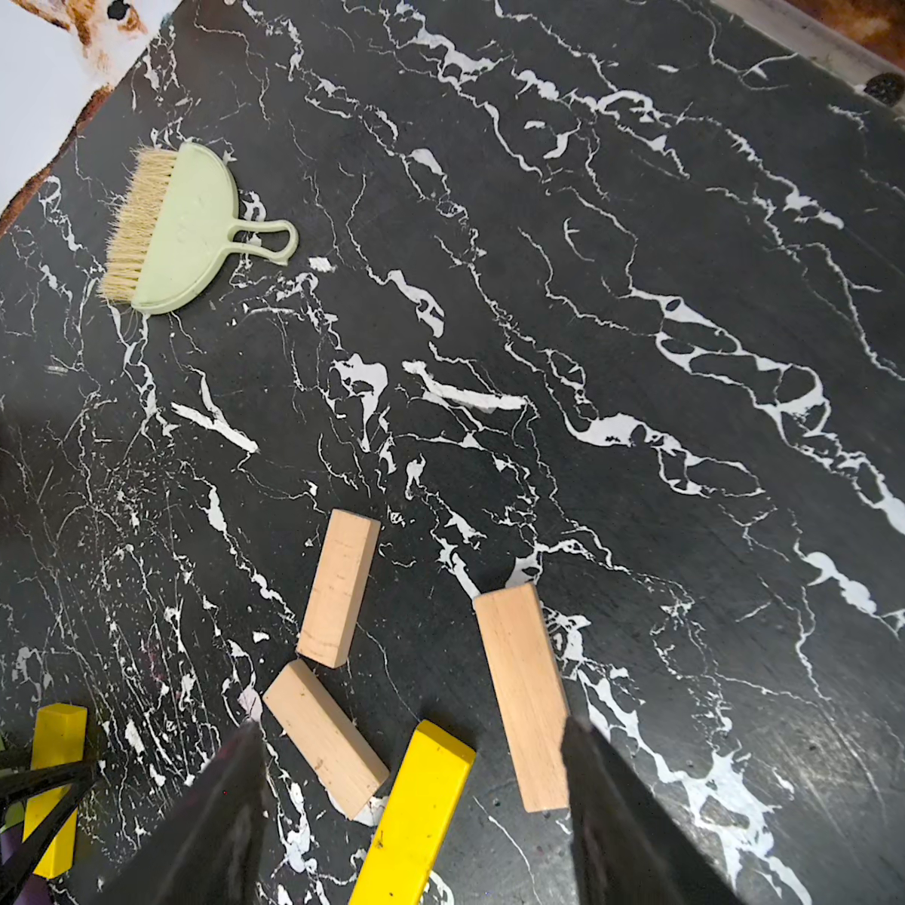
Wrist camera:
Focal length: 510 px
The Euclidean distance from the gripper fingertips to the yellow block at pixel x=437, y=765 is 168 millimetres.
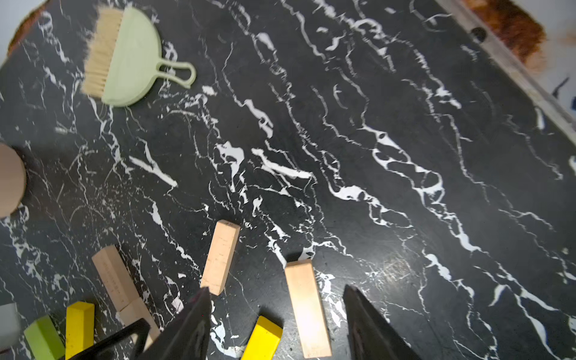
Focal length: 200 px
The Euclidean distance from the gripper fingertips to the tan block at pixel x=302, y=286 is 128 millimetres.
